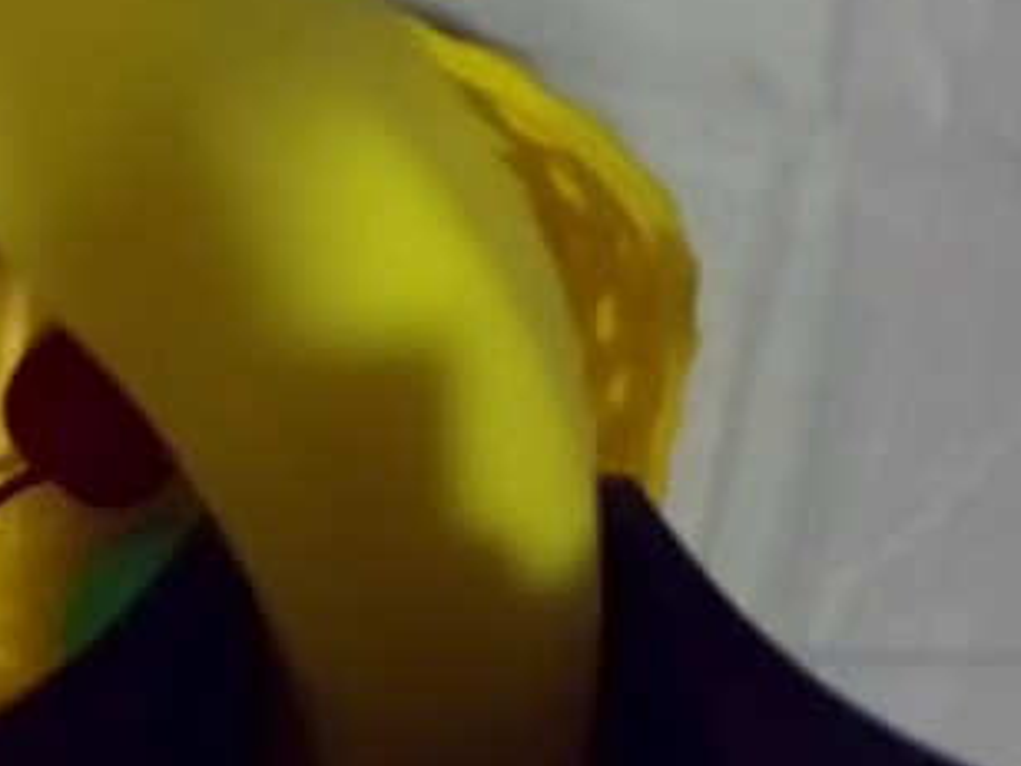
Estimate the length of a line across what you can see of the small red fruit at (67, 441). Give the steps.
Actual size ≈ 4.1 cm
Opposite edges: (5, 414), (160, 483)
Size in the image = √((160 - 5)² + (483 - 414)²) = 170 px
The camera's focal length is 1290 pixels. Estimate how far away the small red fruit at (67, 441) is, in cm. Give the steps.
Depth = focal length × actual size / size in the image = 1290 × 4.1 / 170 = 31.1 cm
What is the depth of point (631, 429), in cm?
25.8
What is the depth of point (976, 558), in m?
0.399
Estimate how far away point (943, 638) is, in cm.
39.8
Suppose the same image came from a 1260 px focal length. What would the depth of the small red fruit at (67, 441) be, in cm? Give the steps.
Depth = focal length × actual size / size in the image = 1260 × 4.1 / 170 = 30.4 cm
